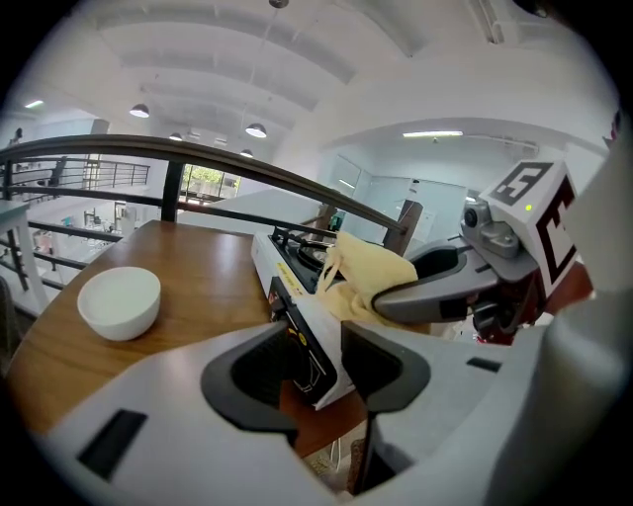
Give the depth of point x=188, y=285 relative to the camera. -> 202 mm.
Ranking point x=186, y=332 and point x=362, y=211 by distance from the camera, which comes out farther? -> Point x=362, y=211.
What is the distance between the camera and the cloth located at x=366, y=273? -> 121 mm.
